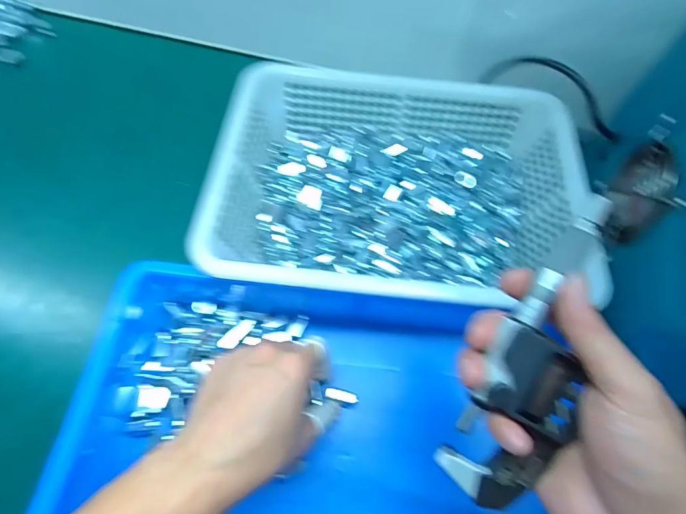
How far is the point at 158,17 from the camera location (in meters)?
0.623

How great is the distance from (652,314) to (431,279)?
0.600 feet

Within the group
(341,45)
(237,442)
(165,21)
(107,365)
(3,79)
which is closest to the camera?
(237,442)

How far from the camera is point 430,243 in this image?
0.359m

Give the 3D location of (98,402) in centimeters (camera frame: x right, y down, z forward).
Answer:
(-16.8, 10.1, 27.0)

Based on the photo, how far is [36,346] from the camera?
34.5 centimetres

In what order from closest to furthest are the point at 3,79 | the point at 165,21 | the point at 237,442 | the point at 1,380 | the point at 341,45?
the point at 237,442, the point at 1,380, the point at 3,79, the point at 165,21, the point at 341,45

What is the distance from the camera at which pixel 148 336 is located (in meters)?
0.331

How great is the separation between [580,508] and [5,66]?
71.8cm

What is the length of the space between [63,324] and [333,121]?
32.6 cm

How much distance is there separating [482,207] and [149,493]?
0.342 meters

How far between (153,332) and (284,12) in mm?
610

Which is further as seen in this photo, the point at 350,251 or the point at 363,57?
the point at 363,57

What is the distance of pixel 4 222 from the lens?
1.330 ft

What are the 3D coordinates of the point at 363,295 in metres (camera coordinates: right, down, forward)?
(0.019, 0.034, 0.345)

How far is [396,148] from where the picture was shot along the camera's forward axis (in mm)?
395

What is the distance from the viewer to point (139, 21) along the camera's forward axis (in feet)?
2.002

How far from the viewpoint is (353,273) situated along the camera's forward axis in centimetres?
34.5

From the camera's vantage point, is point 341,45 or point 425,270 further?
point 341,45

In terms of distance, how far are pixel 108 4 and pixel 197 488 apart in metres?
0.676

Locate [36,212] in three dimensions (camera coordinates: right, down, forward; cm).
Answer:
(-32.6, -4.8, 42.0)

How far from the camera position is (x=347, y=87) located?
38.9 cm

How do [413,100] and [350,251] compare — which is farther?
[413,100]
